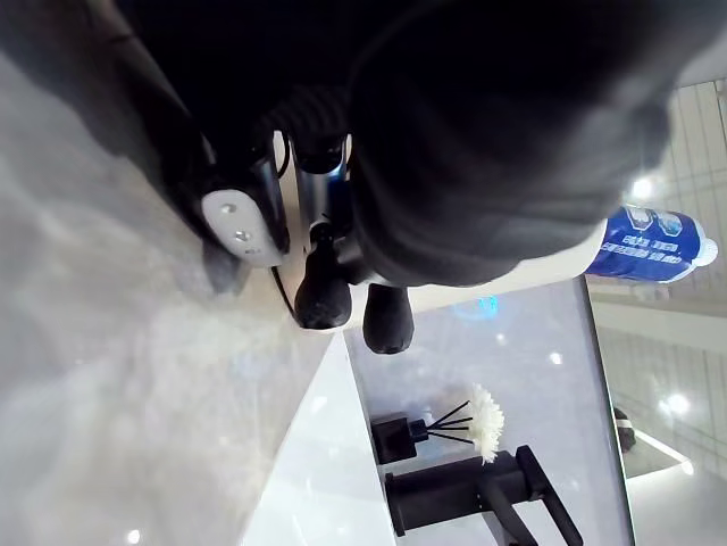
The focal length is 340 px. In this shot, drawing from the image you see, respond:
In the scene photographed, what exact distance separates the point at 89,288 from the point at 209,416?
0.164 ft

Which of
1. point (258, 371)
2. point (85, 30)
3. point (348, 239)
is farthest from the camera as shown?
point (258, 371)

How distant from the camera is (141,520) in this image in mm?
70

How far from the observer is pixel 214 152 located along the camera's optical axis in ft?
0.285

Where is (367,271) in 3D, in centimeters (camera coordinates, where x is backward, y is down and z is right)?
(-10.2, -0.4, -0.1)

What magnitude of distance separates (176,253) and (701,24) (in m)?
0.103

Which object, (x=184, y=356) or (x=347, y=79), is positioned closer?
(x=347, y=79)

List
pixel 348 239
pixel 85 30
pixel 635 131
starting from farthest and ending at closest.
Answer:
pixel 348 239
pixel 85 30
pixel 635 131

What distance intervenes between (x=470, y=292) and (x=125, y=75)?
0.142 m

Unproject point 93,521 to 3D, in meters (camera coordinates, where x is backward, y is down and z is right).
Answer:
(-0.060, 0.041, -0.049)

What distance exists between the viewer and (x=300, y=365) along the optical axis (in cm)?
18.4

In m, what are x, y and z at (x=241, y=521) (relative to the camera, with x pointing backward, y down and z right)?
(-0.108, 0.074, -0.041)

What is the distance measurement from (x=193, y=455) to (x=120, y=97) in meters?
0.087

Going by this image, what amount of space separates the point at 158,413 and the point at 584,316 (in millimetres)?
455

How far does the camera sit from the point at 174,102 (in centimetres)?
9.6

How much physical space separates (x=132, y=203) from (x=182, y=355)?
1.48 inches

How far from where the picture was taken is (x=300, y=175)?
0.110m

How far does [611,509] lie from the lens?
432mm

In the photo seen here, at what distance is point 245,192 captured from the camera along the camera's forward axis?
89 millimetres

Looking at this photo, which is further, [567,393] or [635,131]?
[567,393]

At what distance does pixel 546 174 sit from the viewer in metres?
0.052

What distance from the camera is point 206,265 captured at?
0.102 metres

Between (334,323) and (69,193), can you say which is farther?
(334,323)
